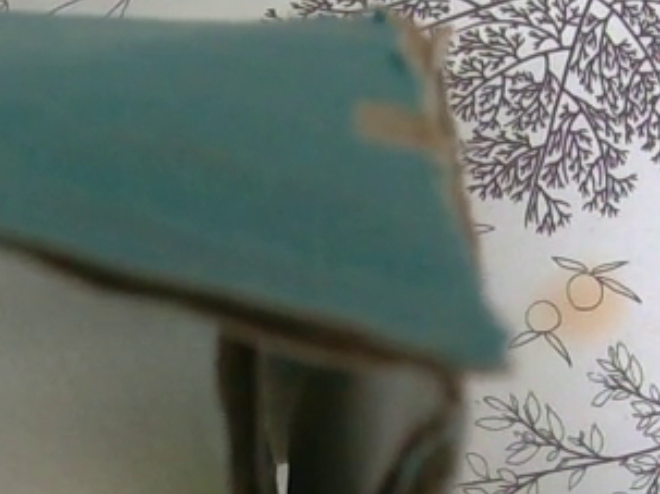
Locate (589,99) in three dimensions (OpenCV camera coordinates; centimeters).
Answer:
(4.6, -2.6, 15.6)

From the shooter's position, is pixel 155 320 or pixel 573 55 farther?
pixel 573 55

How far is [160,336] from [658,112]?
0.321 feet

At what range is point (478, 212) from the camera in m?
0.150

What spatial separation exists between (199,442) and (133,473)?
1.2 centimetres

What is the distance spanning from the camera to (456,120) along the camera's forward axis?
5.95 inches

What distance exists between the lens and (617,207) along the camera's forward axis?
155mm

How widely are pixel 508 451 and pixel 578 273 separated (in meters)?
0.034

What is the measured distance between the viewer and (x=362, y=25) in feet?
0.490

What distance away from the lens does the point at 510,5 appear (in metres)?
0.155

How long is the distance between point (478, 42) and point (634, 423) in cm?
7.3

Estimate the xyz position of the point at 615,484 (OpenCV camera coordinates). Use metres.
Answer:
(0.049, 0.041, 0.150)

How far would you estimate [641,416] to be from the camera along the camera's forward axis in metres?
0.152

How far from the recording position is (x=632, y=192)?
0.156 meters

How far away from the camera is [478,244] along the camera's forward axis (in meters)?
0.149

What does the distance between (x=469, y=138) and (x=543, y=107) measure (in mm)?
15

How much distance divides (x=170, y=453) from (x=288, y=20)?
7.5 centimetres

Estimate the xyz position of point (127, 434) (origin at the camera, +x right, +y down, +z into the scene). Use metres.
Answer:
(-0.032, 0.030, 0.133)

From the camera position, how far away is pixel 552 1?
157 millimetres
